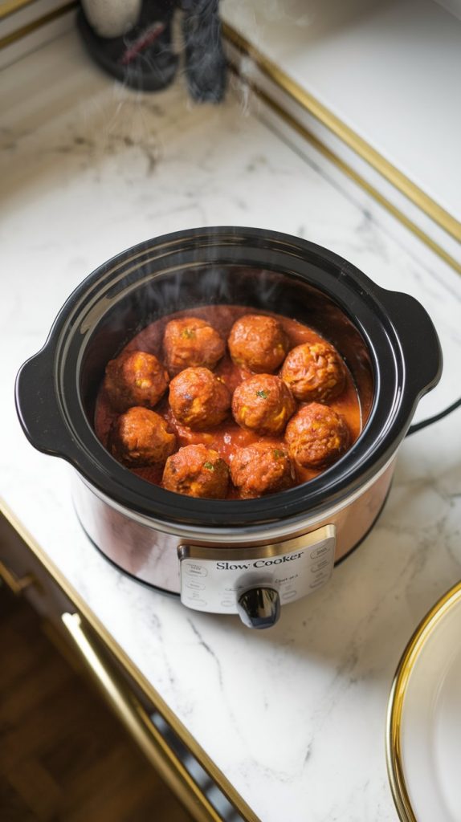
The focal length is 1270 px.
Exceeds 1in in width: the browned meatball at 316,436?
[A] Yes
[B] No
A

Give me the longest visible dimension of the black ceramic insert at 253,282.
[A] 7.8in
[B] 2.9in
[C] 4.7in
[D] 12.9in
D

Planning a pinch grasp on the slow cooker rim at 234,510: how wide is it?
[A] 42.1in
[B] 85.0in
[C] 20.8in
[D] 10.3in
D

